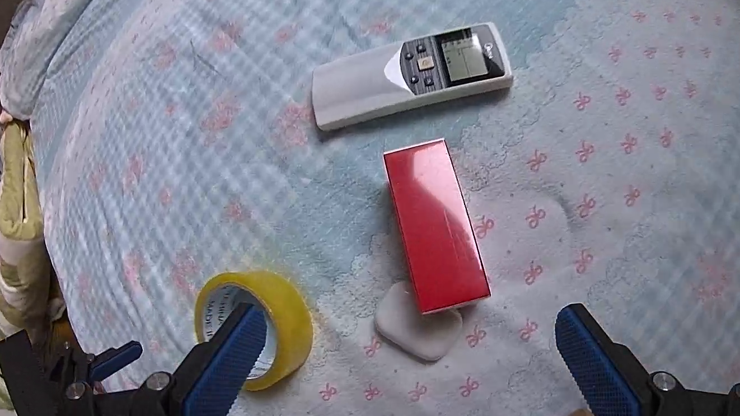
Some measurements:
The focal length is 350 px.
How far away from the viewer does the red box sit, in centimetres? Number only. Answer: 18.9
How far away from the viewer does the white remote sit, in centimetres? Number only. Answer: 23.5
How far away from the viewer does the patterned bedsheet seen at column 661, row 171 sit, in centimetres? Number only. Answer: 20.8
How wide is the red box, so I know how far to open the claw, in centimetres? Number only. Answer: 4.0
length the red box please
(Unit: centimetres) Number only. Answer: 10.1
